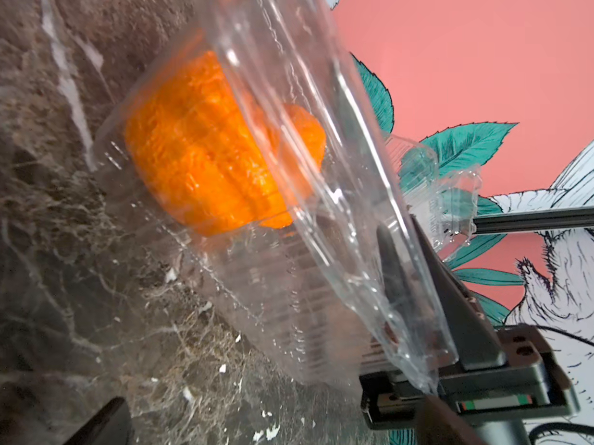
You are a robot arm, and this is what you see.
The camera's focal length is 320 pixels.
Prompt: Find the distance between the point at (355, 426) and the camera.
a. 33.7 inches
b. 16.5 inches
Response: b

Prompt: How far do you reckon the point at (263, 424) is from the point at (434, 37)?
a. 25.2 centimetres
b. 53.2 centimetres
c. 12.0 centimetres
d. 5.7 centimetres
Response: b

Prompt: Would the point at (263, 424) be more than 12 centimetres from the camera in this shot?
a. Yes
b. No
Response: a

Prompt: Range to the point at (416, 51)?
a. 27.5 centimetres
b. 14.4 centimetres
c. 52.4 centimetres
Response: c

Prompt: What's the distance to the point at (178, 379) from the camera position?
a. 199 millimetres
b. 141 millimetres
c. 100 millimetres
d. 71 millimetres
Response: b

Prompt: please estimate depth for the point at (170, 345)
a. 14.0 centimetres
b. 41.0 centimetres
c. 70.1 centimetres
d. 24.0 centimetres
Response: a

